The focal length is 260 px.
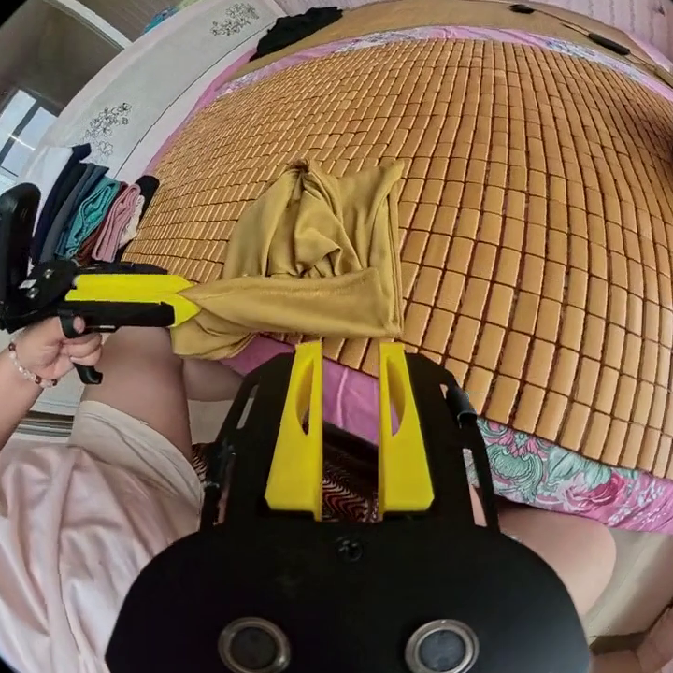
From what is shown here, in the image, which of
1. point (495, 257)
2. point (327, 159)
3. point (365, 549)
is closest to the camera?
point (365, 549)

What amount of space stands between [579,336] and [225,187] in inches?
24.21

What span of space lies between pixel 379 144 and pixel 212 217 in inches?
13.05

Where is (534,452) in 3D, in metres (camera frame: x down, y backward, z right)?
(0.097, -0.167, 0.165)

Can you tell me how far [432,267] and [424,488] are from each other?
0.22m

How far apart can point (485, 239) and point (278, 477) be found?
0.27 meters

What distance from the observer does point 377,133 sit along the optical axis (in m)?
0.33

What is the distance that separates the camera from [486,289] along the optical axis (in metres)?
0.21

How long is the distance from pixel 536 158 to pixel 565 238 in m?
0.13

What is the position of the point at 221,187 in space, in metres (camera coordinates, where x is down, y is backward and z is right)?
(-0.313, -0.476, -0.244)

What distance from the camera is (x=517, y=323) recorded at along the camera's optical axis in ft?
0.65

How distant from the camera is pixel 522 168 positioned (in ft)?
0.73

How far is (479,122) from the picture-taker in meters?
0.26

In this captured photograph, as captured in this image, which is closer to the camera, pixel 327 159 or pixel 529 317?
pixel 529 317

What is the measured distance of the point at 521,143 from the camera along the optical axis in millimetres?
231

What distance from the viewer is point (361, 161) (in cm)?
32.6

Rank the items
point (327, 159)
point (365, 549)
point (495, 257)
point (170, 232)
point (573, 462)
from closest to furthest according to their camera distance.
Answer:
point (365, 549) → point (573, 462) → point (495, 257) → point (327, 159) → point (170, 232)

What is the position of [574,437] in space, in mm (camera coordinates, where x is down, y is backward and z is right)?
(84, -152, 198)

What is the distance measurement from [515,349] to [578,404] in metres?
0.08

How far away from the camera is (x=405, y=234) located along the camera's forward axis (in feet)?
0.86

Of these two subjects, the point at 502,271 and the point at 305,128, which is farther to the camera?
the point at 305,128

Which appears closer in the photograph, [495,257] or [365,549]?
[365,549]

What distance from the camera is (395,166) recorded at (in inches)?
11.19
